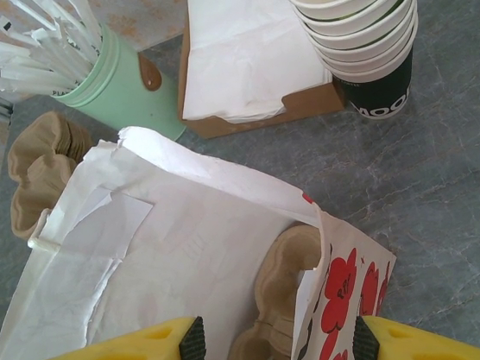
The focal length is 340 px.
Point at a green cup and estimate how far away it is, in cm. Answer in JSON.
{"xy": [124, 92], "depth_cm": 41.0}
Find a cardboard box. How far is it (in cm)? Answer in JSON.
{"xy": [320, 99], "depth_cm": 38.4}
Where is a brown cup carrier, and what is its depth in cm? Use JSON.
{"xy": [259, 358], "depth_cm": 34.8}
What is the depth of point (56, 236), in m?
0.167
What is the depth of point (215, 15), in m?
0.466
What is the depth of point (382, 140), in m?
0.376
